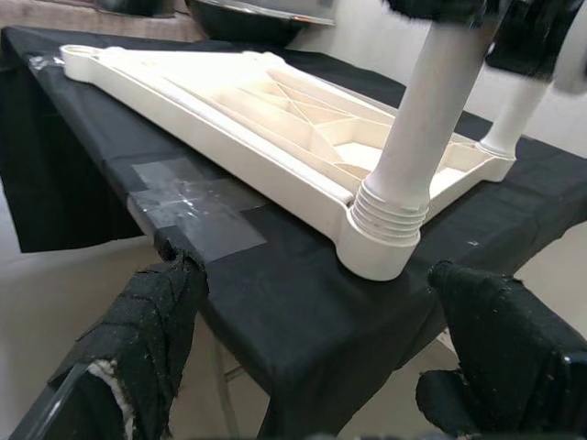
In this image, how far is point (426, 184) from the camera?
0.820ft

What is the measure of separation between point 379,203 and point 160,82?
32.1 cm

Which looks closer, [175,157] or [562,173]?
[175,157]

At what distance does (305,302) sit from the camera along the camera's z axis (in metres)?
0.235

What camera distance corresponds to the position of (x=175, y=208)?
0.292m

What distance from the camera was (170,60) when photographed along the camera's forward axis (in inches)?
21.11

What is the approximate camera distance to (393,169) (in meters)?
0.244

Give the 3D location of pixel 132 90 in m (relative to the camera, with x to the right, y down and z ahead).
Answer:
(-0.192, -0.154, 0.433)

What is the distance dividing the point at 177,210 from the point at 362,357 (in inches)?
6.84

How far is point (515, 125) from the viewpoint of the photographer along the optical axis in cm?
47.8

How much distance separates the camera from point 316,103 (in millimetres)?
564

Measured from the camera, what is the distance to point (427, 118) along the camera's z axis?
22.2cm

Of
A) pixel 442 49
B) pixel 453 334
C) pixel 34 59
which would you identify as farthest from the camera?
pixel 34 59

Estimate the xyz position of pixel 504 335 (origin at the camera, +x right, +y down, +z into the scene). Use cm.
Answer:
(4.2, 2.3, 7.6)

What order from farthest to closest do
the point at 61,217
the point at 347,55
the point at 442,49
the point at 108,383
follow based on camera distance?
the point at 347,55
the point at 61,217
the point at 442,49
the point at 108,383

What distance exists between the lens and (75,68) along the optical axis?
18.46 inches

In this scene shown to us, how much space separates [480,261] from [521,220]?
12.4 centimetres

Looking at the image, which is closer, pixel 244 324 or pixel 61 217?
pixel 244 324

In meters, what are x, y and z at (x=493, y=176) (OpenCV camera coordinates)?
(0.254, -0.059, 0.481)

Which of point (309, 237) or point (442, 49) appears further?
point (309, 237)

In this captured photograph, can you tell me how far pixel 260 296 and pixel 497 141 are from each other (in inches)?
16.42

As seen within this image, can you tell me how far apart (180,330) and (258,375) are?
0.129 metres

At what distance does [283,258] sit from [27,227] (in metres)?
0.863
